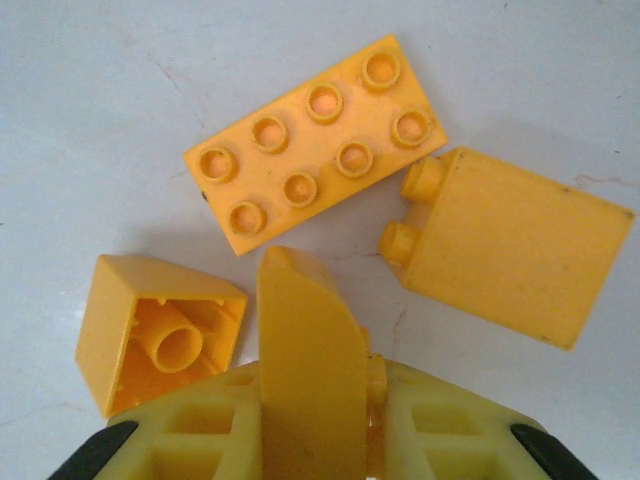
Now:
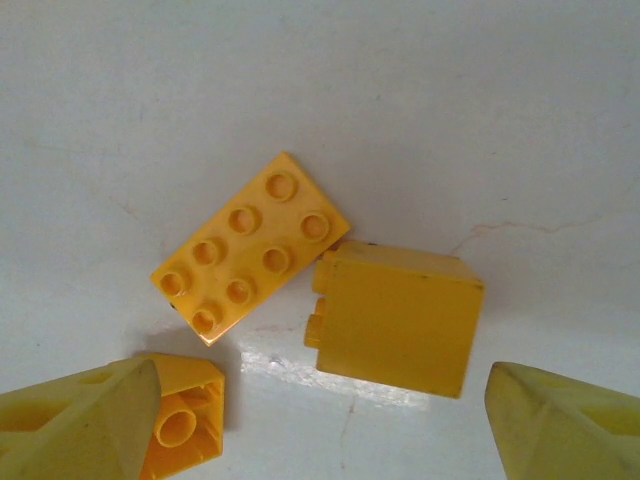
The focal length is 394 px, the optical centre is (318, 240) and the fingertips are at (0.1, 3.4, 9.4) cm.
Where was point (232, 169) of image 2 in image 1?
[316, 47]
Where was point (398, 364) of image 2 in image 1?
[509, 294]
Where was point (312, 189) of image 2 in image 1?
[416, 83]
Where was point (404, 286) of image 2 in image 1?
[541, 196]
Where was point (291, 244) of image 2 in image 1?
[377, 143]
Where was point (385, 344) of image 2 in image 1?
[499, 266]
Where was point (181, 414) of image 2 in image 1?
[186, 332]
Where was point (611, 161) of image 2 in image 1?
out of view
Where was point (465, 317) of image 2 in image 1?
[605, 248]
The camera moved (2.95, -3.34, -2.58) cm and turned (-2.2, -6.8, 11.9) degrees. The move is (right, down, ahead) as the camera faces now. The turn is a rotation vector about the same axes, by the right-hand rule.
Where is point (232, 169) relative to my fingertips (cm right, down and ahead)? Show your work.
In image 1: (316, 47)
Lens distortion: small
With the camera's turn undone = (316, 47) rotated by (2.2, 6.8, -11.9) degrees = (321, 28)
Parallax in y = 28 - 169 = -141 px
Pixels from centre = 28 - 240 = -212 px
Depth = (focal length · move down - pixels from centre · move ahead) / parallax = (394 · (-3.34) - (-212) · (-2.58)) / (-141) = (-1315.96 - 546.96) / (-141) = -1862.92 / (-141) = 13.2 cm
Right of the camera = (x - centre x) · depth / focal length = (232 - 318) · 13.2 / 394 = -2.9 cm
Down from the camera = (y - centre y) · depth / focal length = (169 - 240) · 13.2 / 394 = -2.4 cm
From the fingertips = (right, down, depth) - fingertips = (-2.9, -2.4, 13.2) - (0.1, 3.4, 9.4) = (-3.0, -5.8, 3.8) cm
Is that point where the fingertips would close? no
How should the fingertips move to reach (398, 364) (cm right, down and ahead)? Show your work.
In image 1: (509, 294)
Lens distortion: small
With the camera's turn undone = (509, 294) rotated by (2.2, 6.8, -11.9) degrees = (576, 234)
Parallax in x = 576 - 398 = 178 px
Pixels from centre = 576 - 318 = 258 px
Depth = (focal length · move right - pixels from centre · move ahead) / parallax = (394 · 2.95 - 258 · (-2.58)) / 178 = (1162.3 - (-665.64)) / 178 = 1827.94 / 178 = 10.3 cm
Right of the camera = (x - centre x) · depth / focal length = (398 - 318) · 10.3 / 394 = 2.1 cm
Down from the camera = (y - centre y) · depth / focal length = (364 - 240) · 10.3 / 394 = 3.2 cm
From the fingertips = (right, down, depth) - fingertips = (2.1, 3.2, 10.3) - (0.1, 3.4, 9.4) = (2.0, -0.2, 0.9) cm
Is that point where the fingertips would close? maybe
